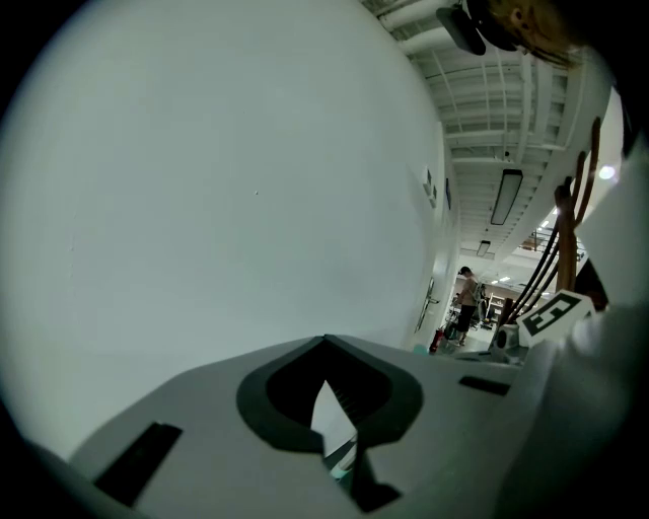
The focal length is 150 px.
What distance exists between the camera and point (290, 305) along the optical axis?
7.21 inches

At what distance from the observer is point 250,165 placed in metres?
0.13

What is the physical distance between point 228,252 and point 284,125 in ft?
0.50

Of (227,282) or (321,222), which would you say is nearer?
(227,282)

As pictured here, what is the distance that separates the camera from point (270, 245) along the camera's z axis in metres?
0.15

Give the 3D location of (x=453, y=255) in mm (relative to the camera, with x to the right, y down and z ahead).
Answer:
(1864, -53, 1822)

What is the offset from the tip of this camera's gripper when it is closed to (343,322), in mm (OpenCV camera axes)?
(26, 61, 153)

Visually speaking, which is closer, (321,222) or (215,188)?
(215,188)

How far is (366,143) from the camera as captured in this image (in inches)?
9.15

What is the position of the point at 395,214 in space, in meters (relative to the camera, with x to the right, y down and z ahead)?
(0.170, -0.108, 0.336)

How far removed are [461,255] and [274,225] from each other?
5.87 metres

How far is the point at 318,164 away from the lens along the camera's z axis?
17.8 centimetres

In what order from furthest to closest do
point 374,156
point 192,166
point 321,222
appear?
1. point 374,156
2. point 321,222
3. point 192,166

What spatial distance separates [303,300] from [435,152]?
94.2 centimetres

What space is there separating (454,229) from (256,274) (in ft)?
6.89

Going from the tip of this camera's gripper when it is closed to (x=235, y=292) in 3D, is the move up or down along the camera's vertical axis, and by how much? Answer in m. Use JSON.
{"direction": "up", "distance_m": 0.021}

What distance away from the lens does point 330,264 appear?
0.22 metres

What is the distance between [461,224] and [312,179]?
3.92 metres

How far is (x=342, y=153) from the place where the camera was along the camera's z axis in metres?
0.20

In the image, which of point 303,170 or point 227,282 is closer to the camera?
point 227,282

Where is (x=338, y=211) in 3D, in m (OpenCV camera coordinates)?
(0.020, -0.069, 0.212)

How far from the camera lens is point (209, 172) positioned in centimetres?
10.5

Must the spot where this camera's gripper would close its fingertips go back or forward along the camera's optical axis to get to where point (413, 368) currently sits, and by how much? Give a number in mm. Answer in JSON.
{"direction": "back", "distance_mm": 53}

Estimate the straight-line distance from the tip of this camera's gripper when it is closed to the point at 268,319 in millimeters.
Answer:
93

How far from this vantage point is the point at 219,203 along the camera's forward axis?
11.6cm

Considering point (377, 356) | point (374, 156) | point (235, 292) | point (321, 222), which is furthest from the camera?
point (374, 156)

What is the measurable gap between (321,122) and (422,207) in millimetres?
472
